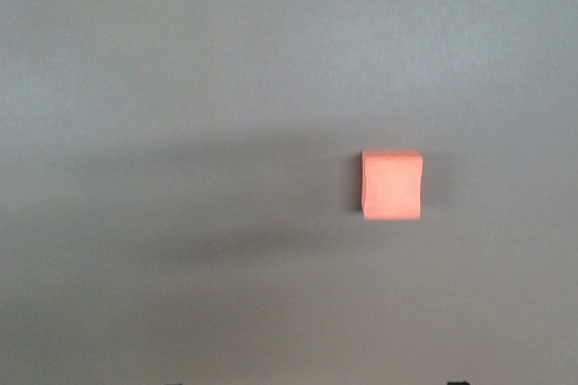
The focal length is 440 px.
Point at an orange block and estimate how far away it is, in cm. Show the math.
Location: (393, 172)
Edges: (363, 184), (420, 184)
Span in the image = 420 - 363 = 57 px
Real span ≈ 6.0 cm
Depth = focal length * real span / span in the image = 440 * 6.0 / 57 = 46.3 cm
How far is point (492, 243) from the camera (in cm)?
53.4
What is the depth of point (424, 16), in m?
0.46
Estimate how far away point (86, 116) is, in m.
0.49
